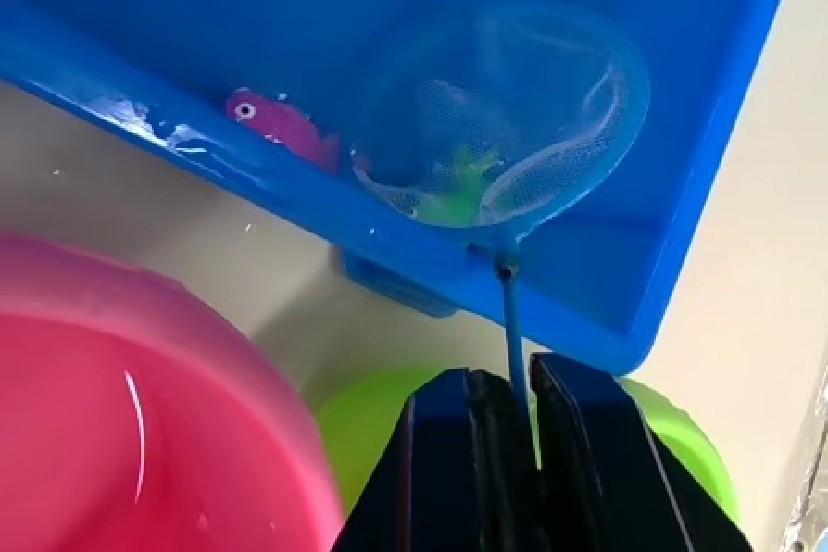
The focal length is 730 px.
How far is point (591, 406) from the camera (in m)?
0.073
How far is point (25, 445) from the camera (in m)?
0.158
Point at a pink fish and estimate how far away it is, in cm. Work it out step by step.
Pixel: (275, 119)
Edges: (232, 95), (338, 154)
Size in pixels = √((338 - 232)² + (154 - 95)²) = 121 px
Real size ≈ 2.9 cm
Depth = focal length × real size / size in pixels = 730 × 2.9 / 121 = 17.5 cm
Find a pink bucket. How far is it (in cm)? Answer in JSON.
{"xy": [106, 508], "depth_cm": 16.9}
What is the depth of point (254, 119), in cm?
17.1
